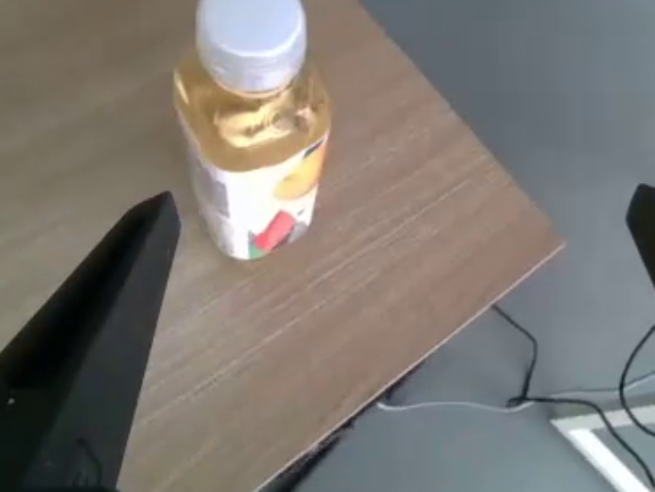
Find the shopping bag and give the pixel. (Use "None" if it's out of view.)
None
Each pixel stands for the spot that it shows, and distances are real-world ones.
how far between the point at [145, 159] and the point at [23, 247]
Approximately 9.3 cm
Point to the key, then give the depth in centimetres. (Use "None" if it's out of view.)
None
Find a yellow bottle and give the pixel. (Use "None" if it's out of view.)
[250, 117]
